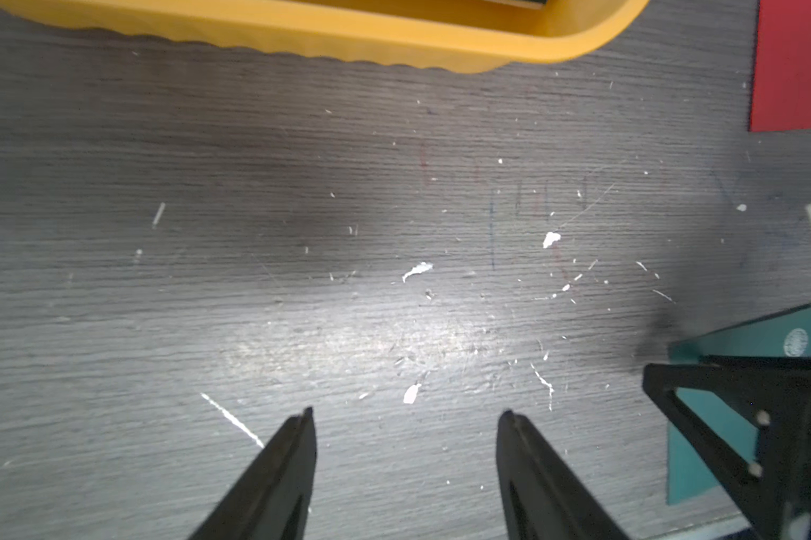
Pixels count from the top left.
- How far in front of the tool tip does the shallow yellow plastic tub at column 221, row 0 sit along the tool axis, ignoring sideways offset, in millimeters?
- Something like 38 mm.
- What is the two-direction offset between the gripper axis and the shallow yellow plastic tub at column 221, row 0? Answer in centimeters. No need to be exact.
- The sideways and vertical offset from the gripper's axis to the shallow yellow plastic tub at column 221, row 0 is 4 cm left and 10 cm up.
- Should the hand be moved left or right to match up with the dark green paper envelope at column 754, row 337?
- I'd say right.
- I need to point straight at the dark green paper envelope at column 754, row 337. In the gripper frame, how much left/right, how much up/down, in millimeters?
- To line the gripper up with the dark green paper envelope at column 754, row 337 in its own frame, it should move 238 mm right and 75 mm down.
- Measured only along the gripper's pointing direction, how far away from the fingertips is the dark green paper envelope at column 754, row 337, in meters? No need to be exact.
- The dark green paper envelope at column 754, row 337 is 0.12 m ahead.
